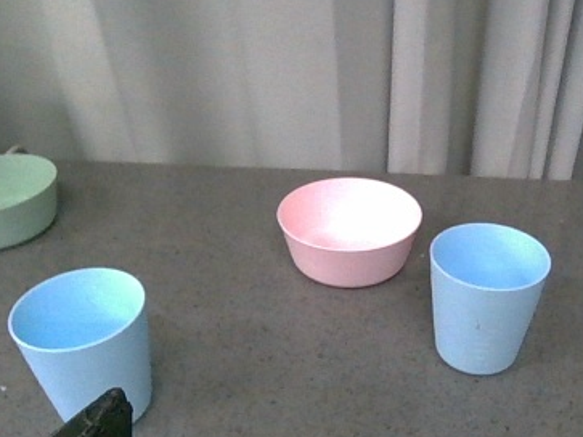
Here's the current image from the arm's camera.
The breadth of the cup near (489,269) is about 6.7 cm.
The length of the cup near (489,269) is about 10.3 cm.
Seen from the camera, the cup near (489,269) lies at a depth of 46.0 cm.
